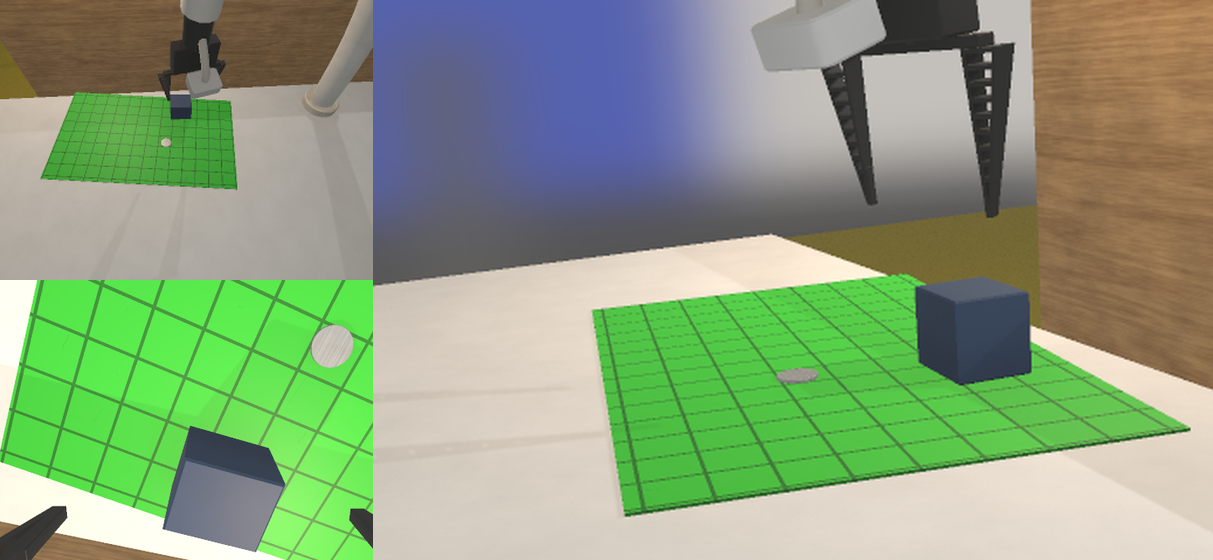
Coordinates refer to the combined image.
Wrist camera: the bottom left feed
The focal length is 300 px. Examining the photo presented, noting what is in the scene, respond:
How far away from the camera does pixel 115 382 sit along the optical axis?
18.2 centimetres

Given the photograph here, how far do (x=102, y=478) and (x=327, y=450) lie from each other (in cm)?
14.9

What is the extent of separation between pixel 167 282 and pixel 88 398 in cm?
8.2

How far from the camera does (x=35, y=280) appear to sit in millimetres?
168

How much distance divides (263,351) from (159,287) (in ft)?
0.222

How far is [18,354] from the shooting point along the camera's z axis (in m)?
0.182

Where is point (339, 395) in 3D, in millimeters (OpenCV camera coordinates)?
(93, -15, 174)

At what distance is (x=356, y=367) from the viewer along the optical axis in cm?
16.8

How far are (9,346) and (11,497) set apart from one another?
0.103 meters

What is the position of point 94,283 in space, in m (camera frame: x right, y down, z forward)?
(-0.049, -0.074, 0.165)

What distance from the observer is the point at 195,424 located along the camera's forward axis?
0.613ft

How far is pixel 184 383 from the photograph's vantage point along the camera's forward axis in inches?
7.04

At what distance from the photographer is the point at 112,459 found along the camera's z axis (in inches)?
7.84

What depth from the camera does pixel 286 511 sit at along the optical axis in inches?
7.99
